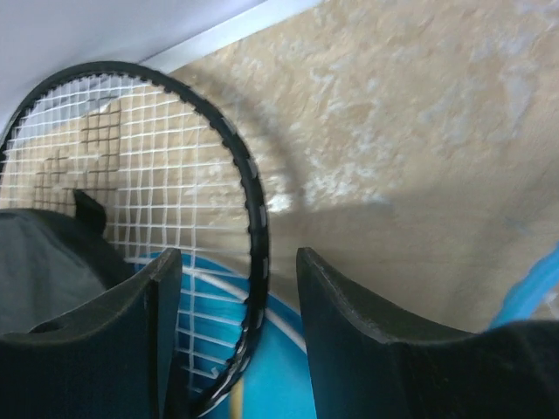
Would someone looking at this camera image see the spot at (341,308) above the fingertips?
No

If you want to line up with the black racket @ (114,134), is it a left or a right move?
Left

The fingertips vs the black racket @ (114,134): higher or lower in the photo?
Lower

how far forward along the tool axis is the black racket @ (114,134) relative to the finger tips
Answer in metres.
Approx. 0.09 metres

